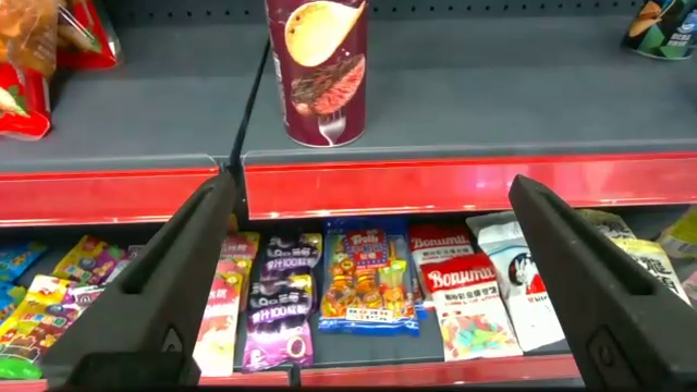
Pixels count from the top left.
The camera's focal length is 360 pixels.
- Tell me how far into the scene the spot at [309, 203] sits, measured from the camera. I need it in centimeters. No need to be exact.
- 27 centimeters
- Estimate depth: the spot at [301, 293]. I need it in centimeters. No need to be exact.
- 63 centimeters
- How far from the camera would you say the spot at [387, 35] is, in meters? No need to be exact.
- 0.44 meters
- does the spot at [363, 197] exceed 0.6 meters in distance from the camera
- no
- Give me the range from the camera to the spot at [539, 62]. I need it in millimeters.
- 380 millimeters
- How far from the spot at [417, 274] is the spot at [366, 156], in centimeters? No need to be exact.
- 43 centimeters
